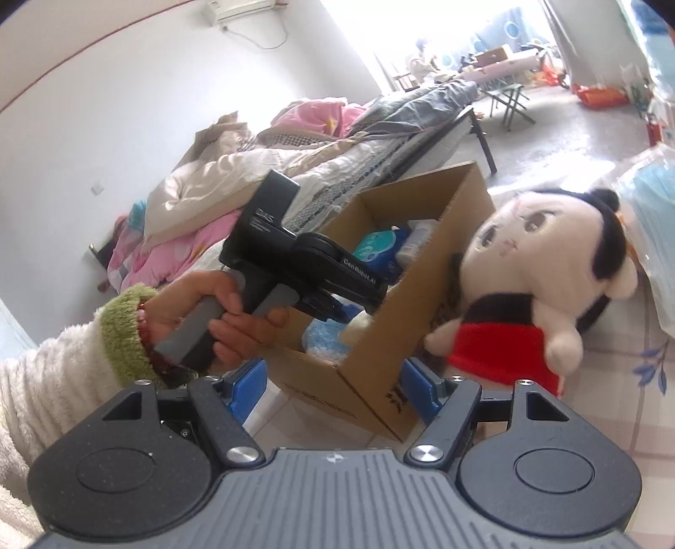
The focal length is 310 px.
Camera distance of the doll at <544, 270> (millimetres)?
Its depth is about 177 millimetres.
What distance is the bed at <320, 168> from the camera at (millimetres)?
Maybe 782 millimetres.
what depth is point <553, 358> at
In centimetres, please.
Maybe 14.9 centimetres.
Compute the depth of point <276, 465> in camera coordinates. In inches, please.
That's 2.1 inches.
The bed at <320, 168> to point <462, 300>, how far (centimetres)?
Estimated: 64.0 centimetres.
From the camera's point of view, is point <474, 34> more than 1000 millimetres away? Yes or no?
yes
